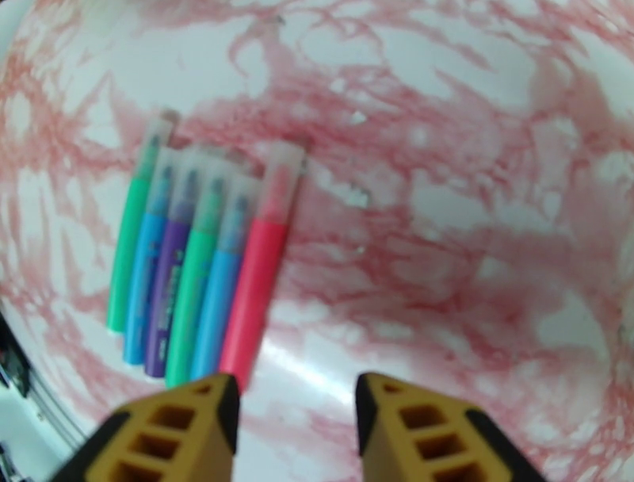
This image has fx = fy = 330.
To keep the red pen located at (269,227) from colliding with the green pen located at (159,131), which sideways direction in the image should it not be moved, left or right?
Left

Tallying items from right to left across the image, does the red pen located at (269,227) get tallied before the green pen located at (159,131)?
Yes

